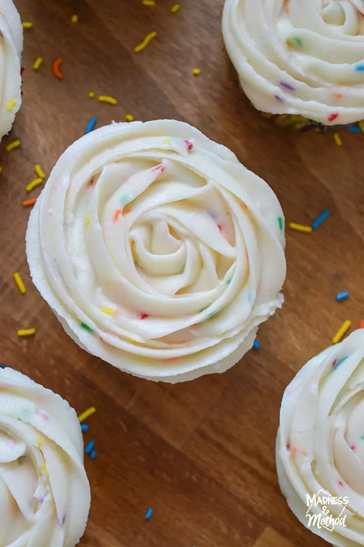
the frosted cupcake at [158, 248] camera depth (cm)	25.6
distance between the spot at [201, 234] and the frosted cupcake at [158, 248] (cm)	1.3
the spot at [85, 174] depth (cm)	25.3
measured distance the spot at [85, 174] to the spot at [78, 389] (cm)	6.6
